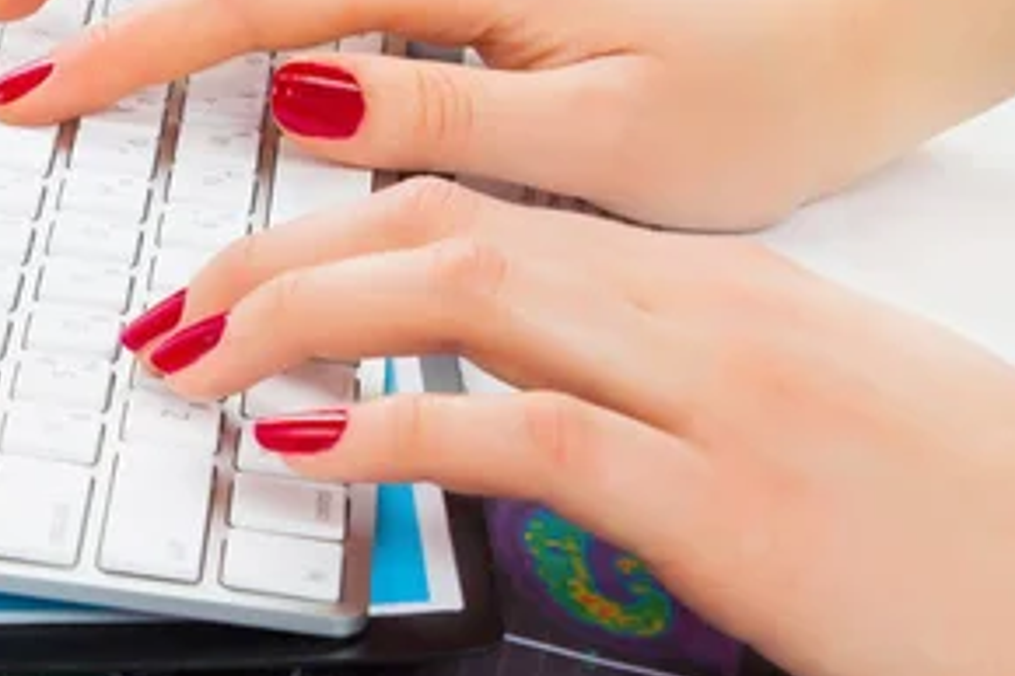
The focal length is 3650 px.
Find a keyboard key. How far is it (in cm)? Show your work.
Pixel: (159, 516)
Edges: (145, 576), (169, 453)
Size in the image = sqrt((169 - 145)^2 + (576 - 453)^2) = 125 px
Real size ≈ 2.0 cm
Distance from the camera = focal length * real size / size in the image = 3650 * 2.0 / 125 = 58.4 cm
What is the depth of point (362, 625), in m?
0.576
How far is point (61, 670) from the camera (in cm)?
57.7
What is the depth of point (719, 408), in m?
0.597
